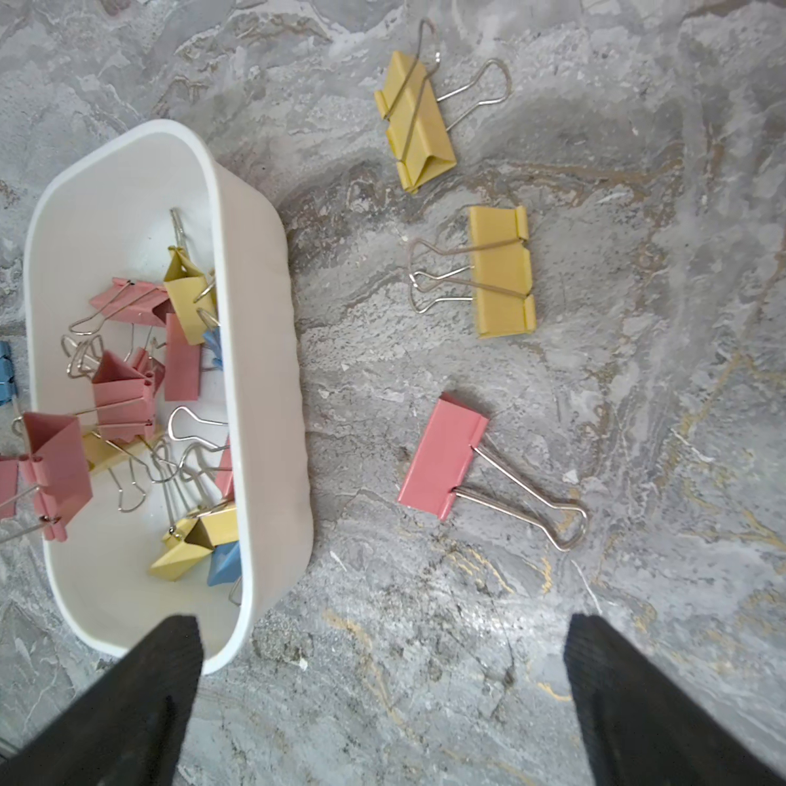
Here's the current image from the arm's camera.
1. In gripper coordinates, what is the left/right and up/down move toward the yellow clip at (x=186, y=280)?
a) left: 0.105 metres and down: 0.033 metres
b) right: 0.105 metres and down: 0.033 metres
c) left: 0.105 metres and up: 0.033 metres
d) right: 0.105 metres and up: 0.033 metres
c) left: 0.105 metres and up: 0.033 metres
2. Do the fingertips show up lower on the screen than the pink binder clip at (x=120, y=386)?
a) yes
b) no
a) yes
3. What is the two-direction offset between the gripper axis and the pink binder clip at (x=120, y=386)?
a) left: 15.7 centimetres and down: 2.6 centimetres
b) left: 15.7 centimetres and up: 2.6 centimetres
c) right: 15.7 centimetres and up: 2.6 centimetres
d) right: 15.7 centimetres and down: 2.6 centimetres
a) left: 15.7 centimetres and down: 2.6 centimetres
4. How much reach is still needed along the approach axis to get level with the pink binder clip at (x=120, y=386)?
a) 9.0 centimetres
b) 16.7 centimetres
b) 16.7 centimetres
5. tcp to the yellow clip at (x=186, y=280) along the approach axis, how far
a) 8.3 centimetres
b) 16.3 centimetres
b) 16.3 centimetres
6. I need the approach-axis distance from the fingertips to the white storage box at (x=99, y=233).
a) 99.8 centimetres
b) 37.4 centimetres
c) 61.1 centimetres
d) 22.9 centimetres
d) 22.9 centimetres
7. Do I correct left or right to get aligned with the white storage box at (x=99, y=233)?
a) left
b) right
a) left
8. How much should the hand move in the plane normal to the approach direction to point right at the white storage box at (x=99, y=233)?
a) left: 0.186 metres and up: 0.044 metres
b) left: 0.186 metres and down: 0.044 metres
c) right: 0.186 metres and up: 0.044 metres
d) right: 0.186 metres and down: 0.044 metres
a) left: 0.186 metres and up: 0.044 metres
